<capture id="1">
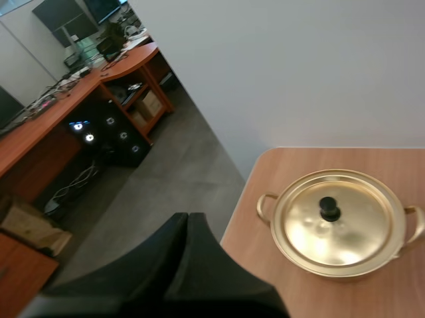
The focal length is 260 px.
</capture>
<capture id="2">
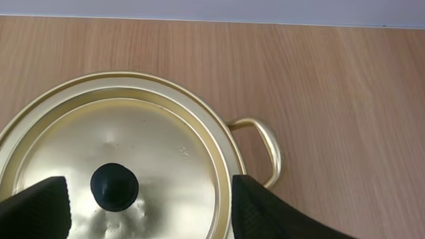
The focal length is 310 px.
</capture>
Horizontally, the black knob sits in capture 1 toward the right.
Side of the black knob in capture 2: left.
